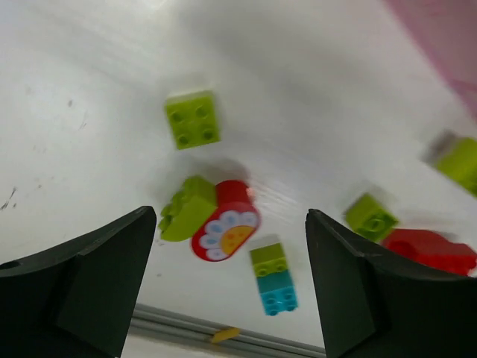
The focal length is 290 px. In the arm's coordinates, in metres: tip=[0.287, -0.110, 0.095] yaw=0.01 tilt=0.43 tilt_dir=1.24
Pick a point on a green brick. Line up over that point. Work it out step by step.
Green brick: at (193, 119)
Where the gripper would land: (214, 152)
Offset right in the image ≈ -0.014 m
Offset up in the image ≈ 0.032 m
Image right, in the arm's axes = (cos(yaw), sin(yaw)) = (cos(0.01), sin(0.01)) = (1.000, 0.010)
Image up, in the arm's axes = (-sin(yaw), cos(yaw)) = (-0.010, 1.000)
Move = offset right × image right + offset up × image up = -0.014 × (1.000, 0.010) + 0.032 × (-0.010, 1.000) = (-0.014, 0.032) m
Target = tip + move = (0.287, -0.110) + (-0.014, 0.032) = (0.273, -0.078) m
Length of the move = √((-0.014)² + 0.032²) = 0.035 m
Already lined up (within 0.02 m)? 0.035 ≥ 0.02, so no
